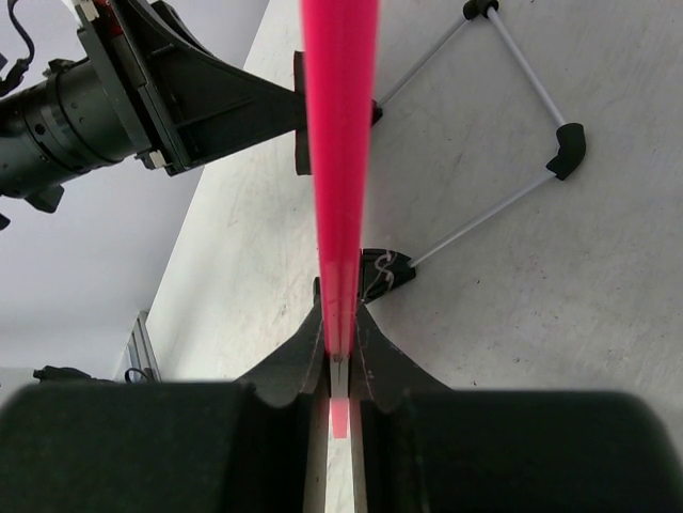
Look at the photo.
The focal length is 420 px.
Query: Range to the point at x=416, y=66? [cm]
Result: Around 30.3 centimeters.
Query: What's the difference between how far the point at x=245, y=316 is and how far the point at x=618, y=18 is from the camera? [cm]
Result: 23.0 centimeters.
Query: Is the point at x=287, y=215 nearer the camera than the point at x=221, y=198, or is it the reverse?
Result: The point at x=287, y=215 sits closer.
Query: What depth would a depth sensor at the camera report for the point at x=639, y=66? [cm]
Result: Roughly 17.5 centimeters.
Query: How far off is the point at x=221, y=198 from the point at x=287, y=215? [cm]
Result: roughly 23.9 centimeters
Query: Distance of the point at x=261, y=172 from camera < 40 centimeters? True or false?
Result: false
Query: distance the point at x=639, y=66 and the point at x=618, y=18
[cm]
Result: About 3.2 centimeters.
